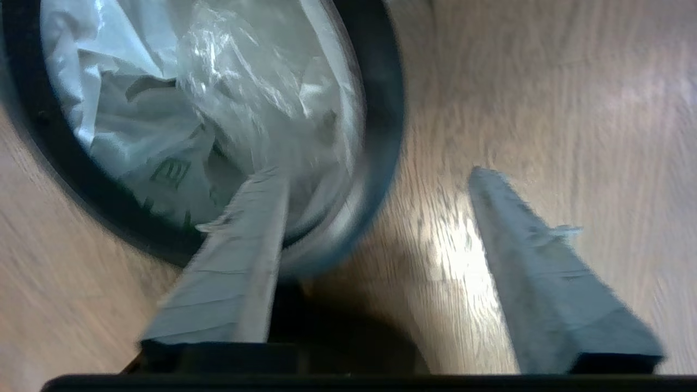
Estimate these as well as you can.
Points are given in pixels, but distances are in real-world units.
The straight-line distance between the point at [384, 158] and the point at [564, 209] is 17.2 inches.
The z-distance from the camera to the point at [374, 203] is 7.3 inches.
Looking through the camera, the point at [398, 314] is about 24.9 inches away.
The point at [564, 209] sits 19.6 inches from the camera.
The estimated distance from the point at [149, 237] to the point at [374, 203] is 5.8 inches.
